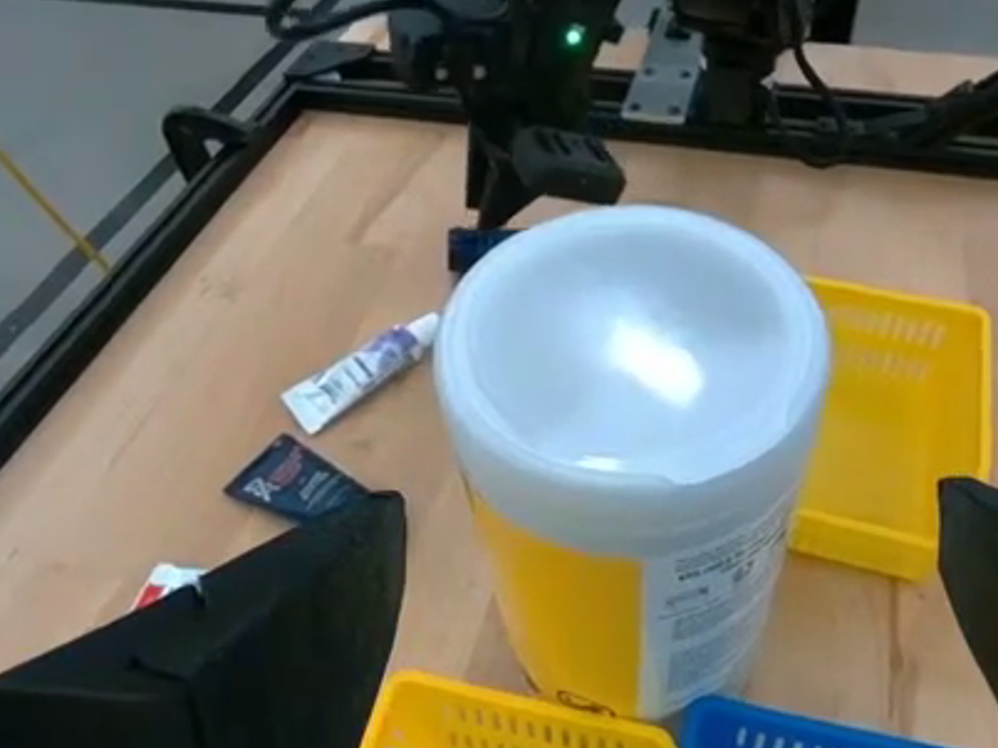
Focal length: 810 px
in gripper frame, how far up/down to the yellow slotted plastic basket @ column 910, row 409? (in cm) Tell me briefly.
Shift 12.2 cm down.
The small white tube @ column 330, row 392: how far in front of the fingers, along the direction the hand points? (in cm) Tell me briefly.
33.6 cm forward.
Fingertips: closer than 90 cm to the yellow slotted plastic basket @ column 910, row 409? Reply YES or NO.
YES
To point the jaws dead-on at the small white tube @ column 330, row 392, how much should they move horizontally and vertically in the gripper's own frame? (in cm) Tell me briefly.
It's 16.4 cm left and 11.7 cm down.
